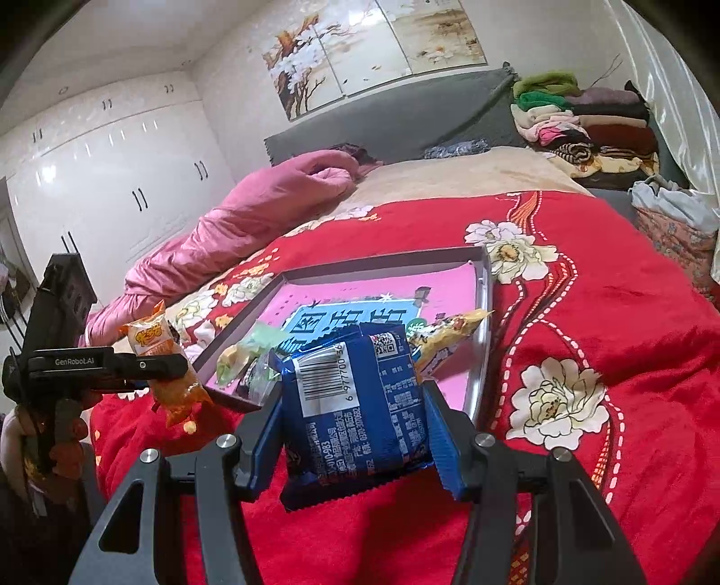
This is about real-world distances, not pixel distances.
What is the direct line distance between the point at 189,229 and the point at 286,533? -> I'd say 276.1 cm.
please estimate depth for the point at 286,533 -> About 13.2 cm.
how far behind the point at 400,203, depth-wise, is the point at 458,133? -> 87.7 cm.
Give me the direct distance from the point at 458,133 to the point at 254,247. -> It's about 161.1 cm.
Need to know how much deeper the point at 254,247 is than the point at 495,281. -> 54.3 cm behind.
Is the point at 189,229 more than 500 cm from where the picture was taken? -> no
